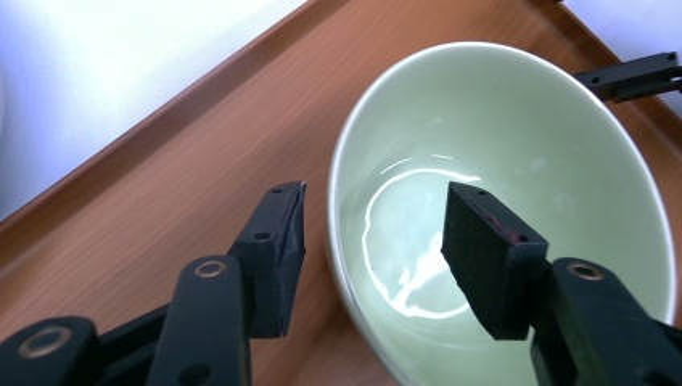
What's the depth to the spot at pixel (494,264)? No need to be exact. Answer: 8cm
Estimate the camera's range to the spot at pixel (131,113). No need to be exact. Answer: 15cm
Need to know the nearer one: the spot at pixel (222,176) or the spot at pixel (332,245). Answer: The spot at pixel (332,245)
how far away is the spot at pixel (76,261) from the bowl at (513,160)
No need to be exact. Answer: 18cm
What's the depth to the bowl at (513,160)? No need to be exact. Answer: 15cm
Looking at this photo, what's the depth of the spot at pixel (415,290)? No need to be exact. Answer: 16cm
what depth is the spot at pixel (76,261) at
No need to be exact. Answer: 13cm
